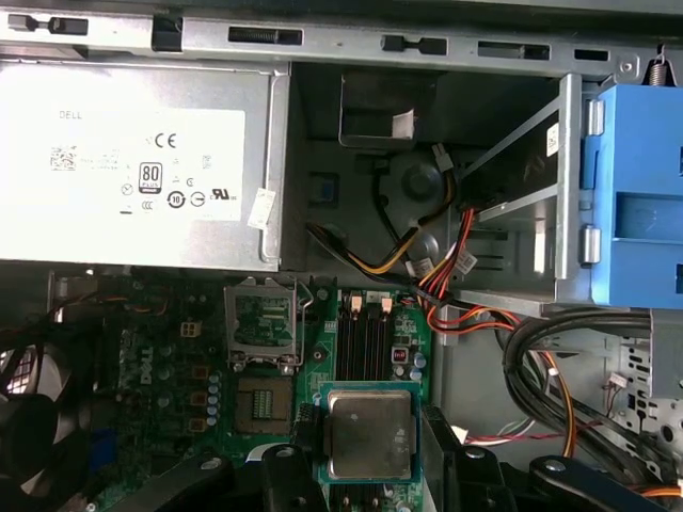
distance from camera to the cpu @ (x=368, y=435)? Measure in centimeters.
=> 15.3
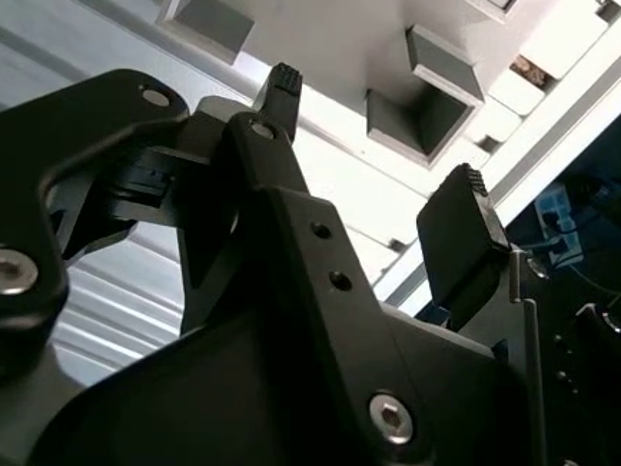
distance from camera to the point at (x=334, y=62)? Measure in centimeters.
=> 25.4
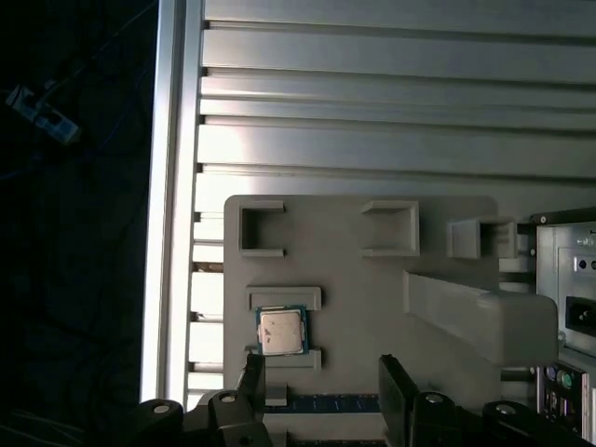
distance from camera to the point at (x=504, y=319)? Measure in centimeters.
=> 15.0
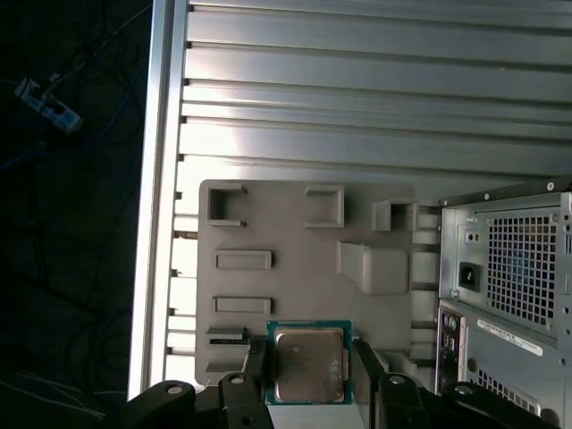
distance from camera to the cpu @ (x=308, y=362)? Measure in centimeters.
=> 15.3
